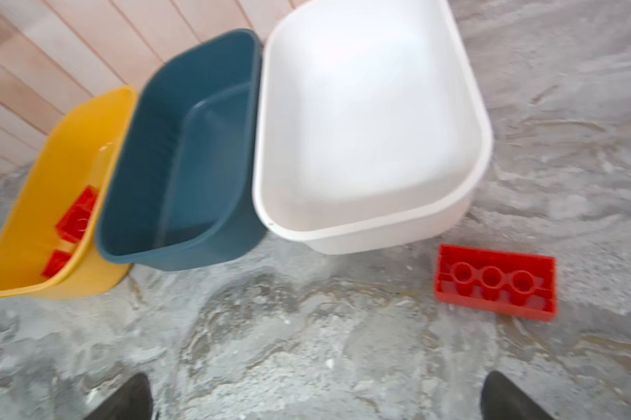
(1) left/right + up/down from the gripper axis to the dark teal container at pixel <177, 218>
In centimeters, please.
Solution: It's 16.2 cm to the left and 9.4 cm down in the gripper's frame.
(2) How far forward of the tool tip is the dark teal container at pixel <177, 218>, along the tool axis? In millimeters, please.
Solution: That'd be 265 mm.
